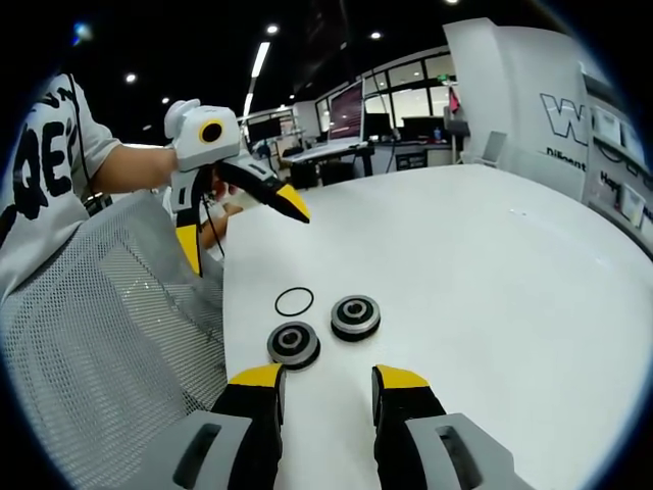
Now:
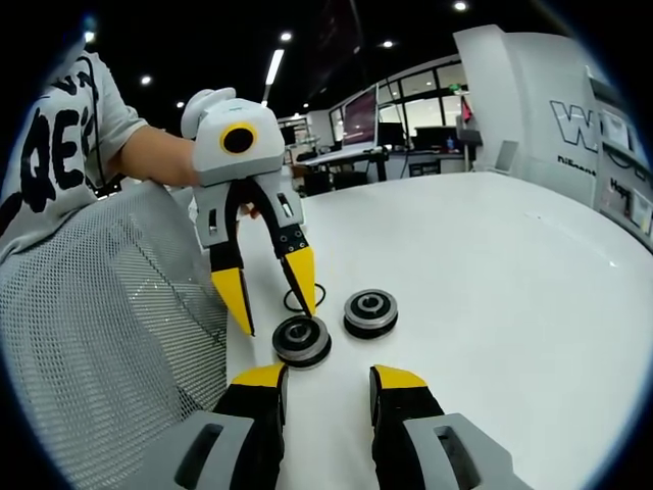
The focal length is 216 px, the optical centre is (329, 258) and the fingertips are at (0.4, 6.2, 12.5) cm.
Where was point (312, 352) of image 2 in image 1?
[304, 357]
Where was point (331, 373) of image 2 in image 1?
[323, 374]
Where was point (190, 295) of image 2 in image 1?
[181, 295]
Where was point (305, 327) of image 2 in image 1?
[296, 333]
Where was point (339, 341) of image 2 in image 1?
[327, 344]
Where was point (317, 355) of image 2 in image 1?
[308, 359]
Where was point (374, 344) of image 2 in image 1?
[360, 347]
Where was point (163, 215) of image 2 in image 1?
[152, 220]
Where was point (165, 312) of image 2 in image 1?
[158, 312]
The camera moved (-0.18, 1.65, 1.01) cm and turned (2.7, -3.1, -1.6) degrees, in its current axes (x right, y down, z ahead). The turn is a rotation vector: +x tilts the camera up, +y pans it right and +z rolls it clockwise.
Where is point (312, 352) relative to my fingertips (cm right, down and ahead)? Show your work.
In image 1: (304, 357)
Lens distortion: too large to triangulate
Depth ~ 13.4 cm
Right of the camera ~ -1.1 cm
Down from the camera ~ 6.2 cm
Offset = (right, down, depth) - fingertips = (-1.1, 6.2, 13.4) - (0.4, 6.2, 12.5) = (-1.5, 0.0, 0.9) cm
Would the fingertips close on that exact spot? maybe
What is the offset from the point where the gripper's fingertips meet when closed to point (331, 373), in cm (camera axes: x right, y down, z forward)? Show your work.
In image 1: (323, 374)
Lens distortion: too large to triangulate
Depth ~ 13.5 cm
Right of the camera ~ 0.1 cm
Down from the camera ~ 7.9 cm
Offset = (right, down, depth) - fingertips = (0.1, 7.9, 13.5) - (0.4, 6.2, 12.5) = (-0.3, 1.7, 1.0) cm
Would the fingertips close on that exact spot? maybe
